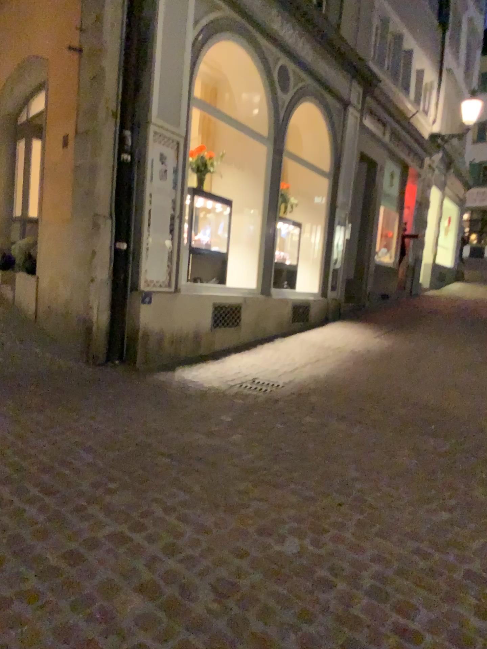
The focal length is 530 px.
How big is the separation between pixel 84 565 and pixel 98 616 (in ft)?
0.90

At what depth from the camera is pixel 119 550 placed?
209cm

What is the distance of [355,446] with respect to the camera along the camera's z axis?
11.5 feet

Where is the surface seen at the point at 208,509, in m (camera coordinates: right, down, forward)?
(-0.16, 0.90, 2.48)

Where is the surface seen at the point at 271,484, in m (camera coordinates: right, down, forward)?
(0.15, 0.88, 2.82)

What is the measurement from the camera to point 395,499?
281cm

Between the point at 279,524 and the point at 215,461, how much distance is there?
2.29 ft

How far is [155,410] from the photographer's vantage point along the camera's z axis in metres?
3.83

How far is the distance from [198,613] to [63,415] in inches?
78.7

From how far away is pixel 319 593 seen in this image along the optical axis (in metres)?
1.99

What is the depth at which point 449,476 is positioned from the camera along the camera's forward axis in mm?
3178

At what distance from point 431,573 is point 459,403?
2796 millimetres

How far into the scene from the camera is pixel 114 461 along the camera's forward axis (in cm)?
288

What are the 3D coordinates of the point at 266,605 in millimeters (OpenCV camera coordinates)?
(84, 1023, 1889)

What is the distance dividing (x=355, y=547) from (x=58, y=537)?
4.09 feet

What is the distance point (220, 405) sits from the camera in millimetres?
4129

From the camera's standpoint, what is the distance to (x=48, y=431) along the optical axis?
3199 mm
